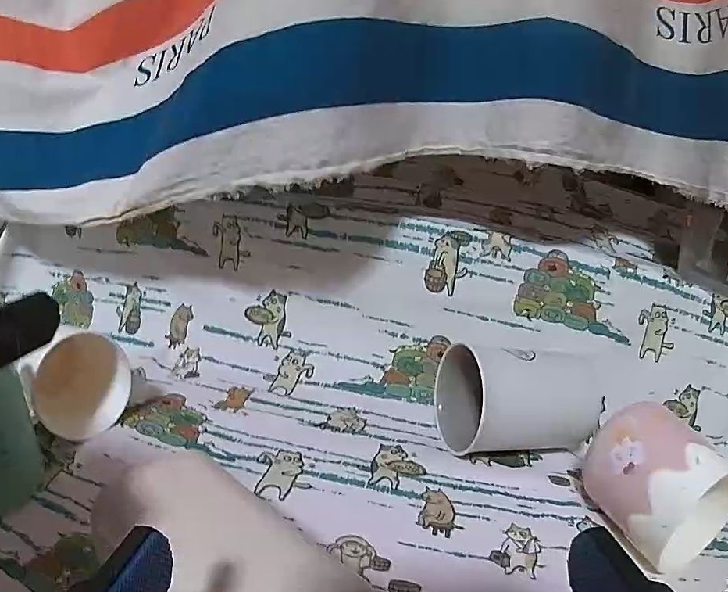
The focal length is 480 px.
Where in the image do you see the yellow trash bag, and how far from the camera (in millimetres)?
This photo doesn't show any yellow trash bag.

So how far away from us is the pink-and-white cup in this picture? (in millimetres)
215 mm

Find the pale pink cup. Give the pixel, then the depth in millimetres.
(238, 583), 132 mm

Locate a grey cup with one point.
(508, 400)

